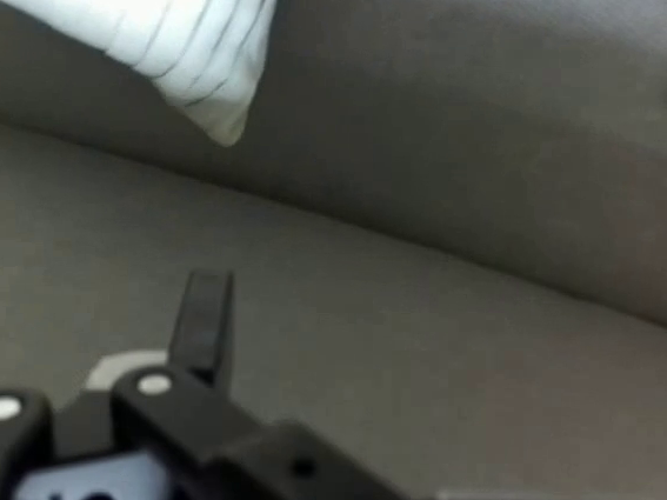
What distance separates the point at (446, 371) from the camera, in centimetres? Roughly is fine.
About 34 centimetres from the camera.

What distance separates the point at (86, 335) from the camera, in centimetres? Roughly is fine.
About 31 centimetres from the camera.

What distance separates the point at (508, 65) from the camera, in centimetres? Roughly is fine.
About 38 centimetres from the camera.

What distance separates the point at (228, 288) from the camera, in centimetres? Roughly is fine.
About 15 centimetres from the camera.

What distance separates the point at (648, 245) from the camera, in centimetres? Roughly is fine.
About 41 centimetres from the camera.

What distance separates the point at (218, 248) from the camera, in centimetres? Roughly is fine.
About 37 centimetres from the camera.

